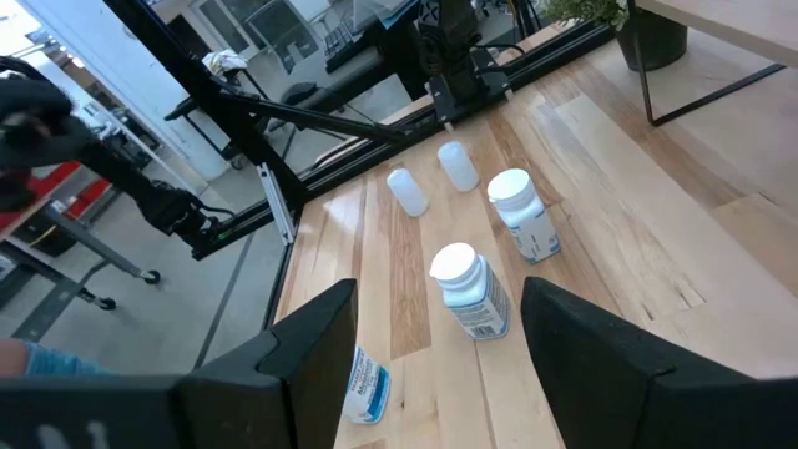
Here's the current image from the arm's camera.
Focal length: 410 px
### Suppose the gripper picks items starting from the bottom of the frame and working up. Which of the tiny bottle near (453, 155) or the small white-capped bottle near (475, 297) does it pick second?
The tiny bottle

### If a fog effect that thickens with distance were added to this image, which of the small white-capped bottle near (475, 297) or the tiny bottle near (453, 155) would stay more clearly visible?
The small white-capped bottle

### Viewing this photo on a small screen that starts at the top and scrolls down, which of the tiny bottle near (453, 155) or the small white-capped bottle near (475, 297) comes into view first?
The tiny bottle

